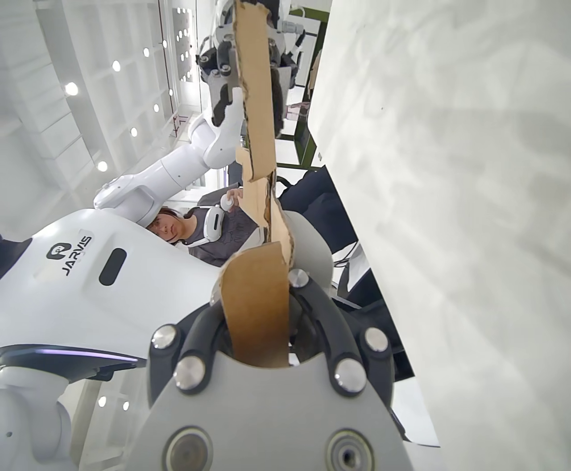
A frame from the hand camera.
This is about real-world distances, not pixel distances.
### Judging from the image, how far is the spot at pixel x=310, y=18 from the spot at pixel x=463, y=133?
They're about 81.5cm apart.

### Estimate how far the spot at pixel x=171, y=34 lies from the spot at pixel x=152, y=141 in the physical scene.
My estimate is 299.9cm.

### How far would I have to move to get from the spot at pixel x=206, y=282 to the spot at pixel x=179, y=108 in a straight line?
Just about 767.8cm.

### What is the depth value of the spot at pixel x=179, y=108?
It's 644.0cm away.

